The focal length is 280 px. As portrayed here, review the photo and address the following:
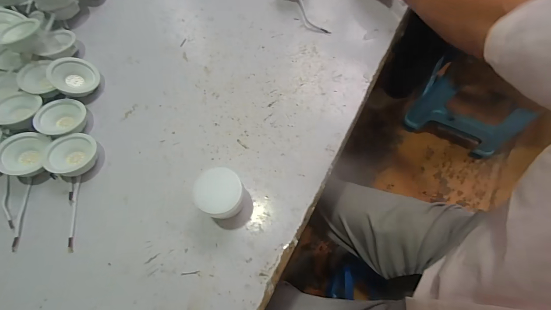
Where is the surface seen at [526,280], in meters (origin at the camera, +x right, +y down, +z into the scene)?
(0.193, 0.096, 0.212)

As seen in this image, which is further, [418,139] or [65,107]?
[418,139]

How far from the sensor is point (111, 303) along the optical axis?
0.364 metres

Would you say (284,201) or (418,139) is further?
(418,139)

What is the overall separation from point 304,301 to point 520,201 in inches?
15.14

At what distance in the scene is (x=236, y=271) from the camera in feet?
1.213

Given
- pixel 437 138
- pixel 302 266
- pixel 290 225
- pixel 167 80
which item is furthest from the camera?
pixel 437 138

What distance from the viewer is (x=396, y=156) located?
1.193 m

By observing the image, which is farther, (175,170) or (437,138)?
(437,138)

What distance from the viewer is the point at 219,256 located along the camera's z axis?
14.86 inches

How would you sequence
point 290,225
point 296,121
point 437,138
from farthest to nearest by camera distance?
point 437,138 > point 296,121 > point 290,225

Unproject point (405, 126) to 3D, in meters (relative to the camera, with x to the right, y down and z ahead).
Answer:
(0.576, -0.125, 1.224)

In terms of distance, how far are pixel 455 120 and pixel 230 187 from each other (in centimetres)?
104.3

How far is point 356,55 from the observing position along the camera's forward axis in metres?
0.483

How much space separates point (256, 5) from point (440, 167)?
1007mm

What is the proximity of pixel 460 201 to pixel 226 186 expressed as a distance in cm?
110.4

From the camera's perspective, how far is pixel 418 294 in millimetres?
370

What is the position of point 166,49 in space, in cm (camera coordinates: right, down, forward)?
(-20.4, -19.7, 51.8)

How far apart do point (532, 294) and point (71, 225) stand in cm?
52.5

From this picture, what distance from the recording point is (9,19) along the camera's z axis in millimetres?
511

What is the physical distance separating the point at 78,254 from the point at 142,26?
42.0cm

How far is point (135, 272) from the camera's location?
1.233 ft

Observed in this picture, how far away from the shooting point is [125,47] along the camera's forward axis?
519 mm
